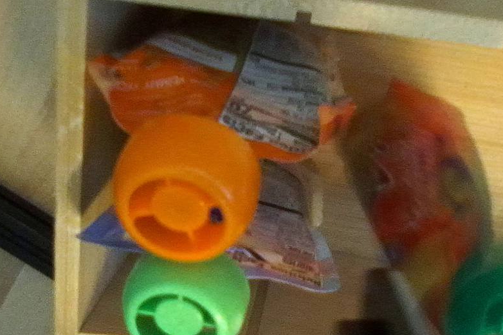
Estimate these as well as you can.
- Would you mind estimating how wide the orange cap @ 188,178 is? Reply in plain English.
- The orange cap @ 188,178 is approximately 0.032 metres in width.
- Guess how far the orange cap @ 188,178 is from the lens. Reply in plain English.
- The estimated depth of the orange cap @ 188,178 from the camera is 0.140 metres.
